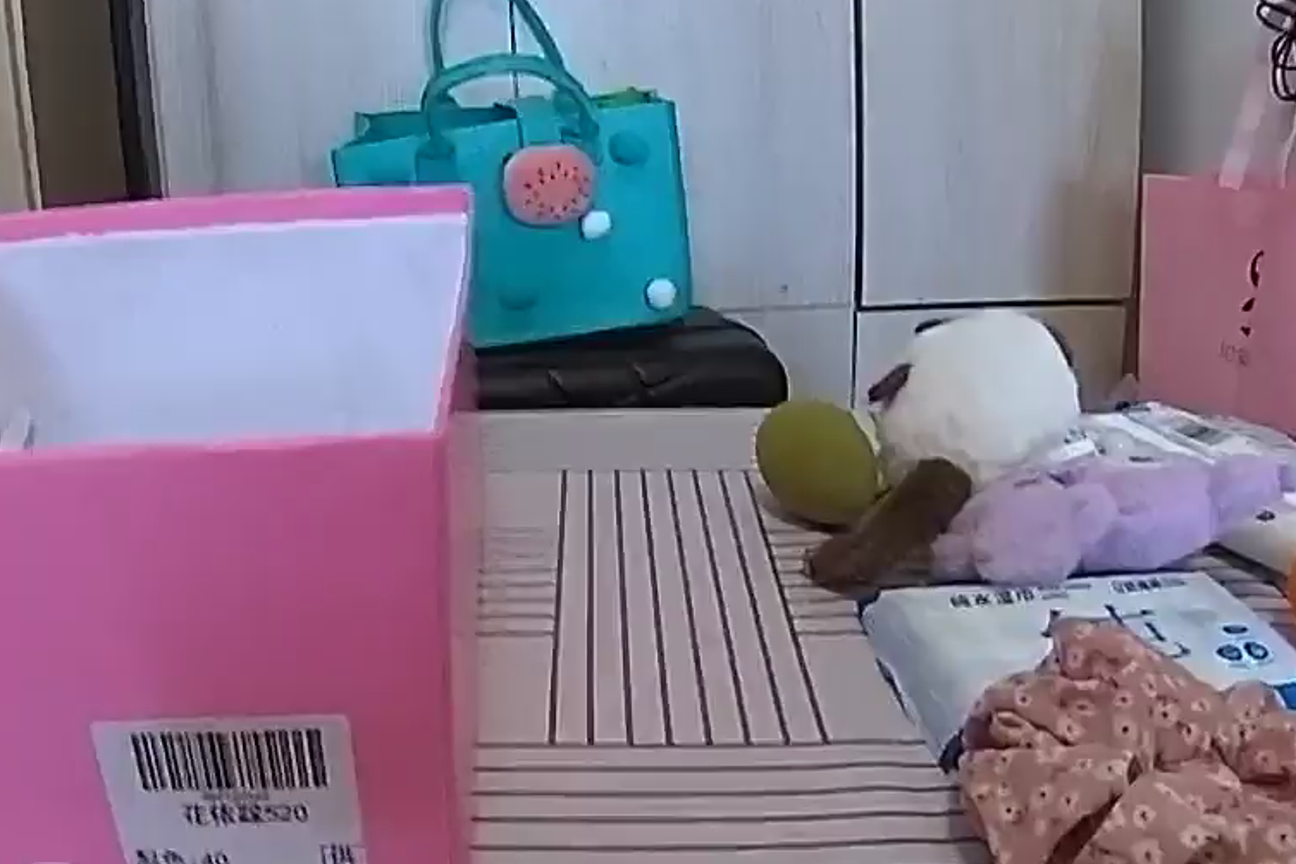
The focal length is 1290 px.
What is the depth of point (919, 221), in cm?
128.1
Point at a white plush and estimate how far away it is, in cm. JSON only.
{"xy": [990, 393], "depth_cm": 41.0}
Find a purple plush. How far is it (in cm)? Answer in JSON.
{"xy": [1086, 518], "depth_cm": 36.4}
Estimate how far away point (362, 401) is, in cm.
49.5
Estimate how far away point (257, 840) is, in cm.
24.8
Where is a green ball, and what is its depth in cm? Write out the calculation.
Location: (818, 463)
Opposite edges: (770, 491), (868, 435)
Span in pixels = sqrt((868 - 770)^2 + (491 - 435)^2) = 113 px
Real span ≈ 4.1 cm
Depth = focal length * real span / span in pixels = 1290 * 4.1 / 113 = 46.8 cm
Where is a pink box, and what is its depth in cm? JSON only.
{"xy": [167, 642], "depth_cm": 22.8}
